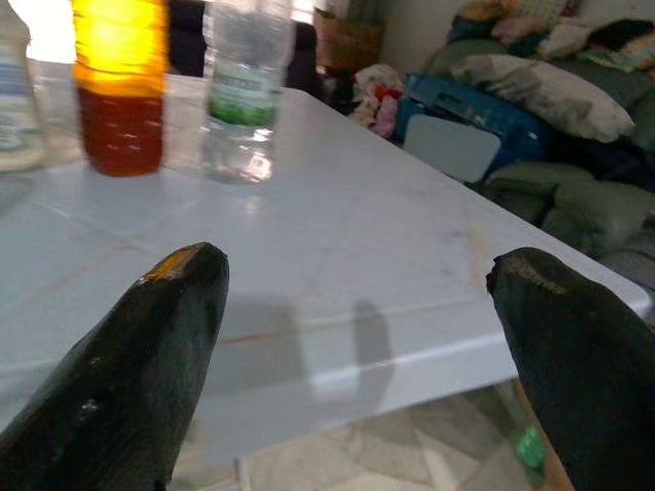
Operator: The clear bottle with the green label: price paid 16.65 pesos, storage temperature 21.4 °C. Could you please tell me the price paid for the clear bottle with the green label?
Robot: 16.65 pesos
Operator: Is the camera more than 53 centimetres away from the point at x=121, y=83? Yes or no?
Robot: no
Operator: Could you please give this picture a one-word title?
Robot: Tabletop
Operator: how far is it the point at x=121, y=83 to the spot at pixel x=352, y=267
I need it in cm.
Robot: 20.6 centimetres
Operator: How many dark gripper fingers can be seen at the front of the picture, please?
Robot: There are two dark gripper fingers.
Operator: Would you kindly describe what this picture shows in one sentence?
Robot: Two dark gripper fingers reach over a pale, shiny tabletop with bottles at its far left, while a sofa piled with fabric items and a blue object sit in the background.
